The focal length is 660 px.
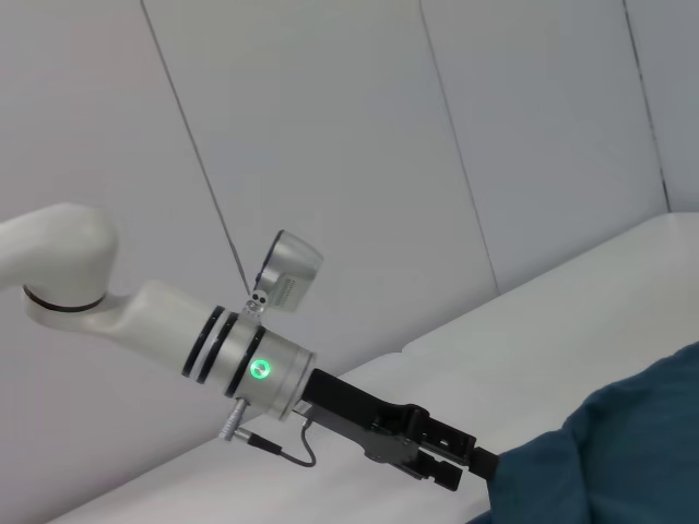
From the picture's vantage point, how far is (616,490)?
0.51m

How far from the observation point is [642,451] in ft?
1.80

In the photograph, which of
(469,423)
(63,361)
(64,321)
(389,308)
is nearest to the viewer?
(64,321)

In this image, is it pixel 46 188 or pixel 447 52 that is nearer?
pixel 46 188

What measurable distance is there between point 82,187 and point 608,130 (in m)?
0.86

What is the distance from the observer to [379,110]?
963 mm

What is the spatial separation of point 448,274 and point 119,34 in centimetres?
57.3

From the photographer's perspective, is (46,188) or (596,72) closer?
(46,188)

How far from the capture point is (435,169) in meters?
1.02

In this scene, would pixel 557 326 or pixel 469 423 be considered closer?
pixel 469 423

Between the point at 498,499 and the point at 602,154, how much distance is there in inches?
31.45

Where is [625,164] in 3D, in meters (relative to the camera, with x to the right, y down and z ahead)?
(0.478, -0.178, 1.182)

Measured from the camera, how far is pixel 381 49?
95.4 cm

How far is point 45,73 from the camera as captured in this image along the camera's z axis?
77.0cm

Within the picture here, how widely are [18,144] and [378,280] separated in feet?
1.65

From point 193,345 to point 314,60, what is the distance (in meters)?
0.53

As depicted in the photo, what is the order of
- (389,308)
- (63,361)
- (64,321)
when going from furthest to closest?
(389,308), (63,361), (64,321)

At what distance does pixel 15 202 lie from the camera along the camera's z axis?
774 millimetres

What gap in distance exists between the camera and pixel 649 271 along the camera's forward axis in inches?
37.80

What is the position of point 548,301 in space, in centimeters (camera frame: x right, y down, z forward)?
(28.3, 5.5, 97.2)

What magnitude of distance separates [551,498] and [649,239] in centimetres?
71.3

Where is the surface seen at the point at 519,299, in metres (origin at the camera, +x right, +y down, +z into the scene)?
(0.253, 0.054, 1.024)

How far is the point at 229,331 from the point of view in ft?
1.69
